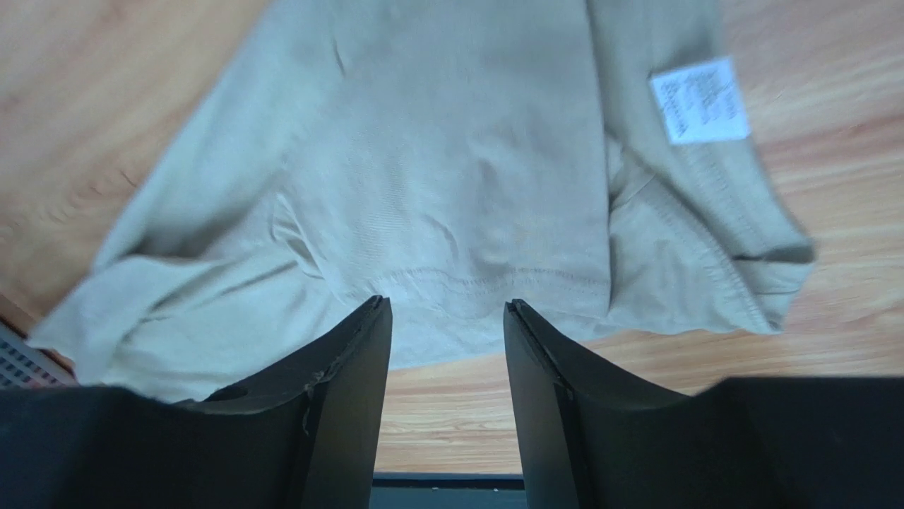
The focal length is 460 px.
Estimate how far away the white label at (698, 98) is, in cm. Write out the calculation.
Physical size ≈ 3.4 cm
Opposite edges: (689, 65), (710, 142)
Size in pixels = √((710 − 689)² + (142 − 65)²) = 80 px
Depth = focal length × physical size / size in pixels = 460 × 3.4 / 80 = 19.6 cm
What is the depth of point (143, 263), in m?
0.364
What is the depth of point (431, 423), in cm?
39.8
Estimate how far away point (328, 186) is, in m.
0.265
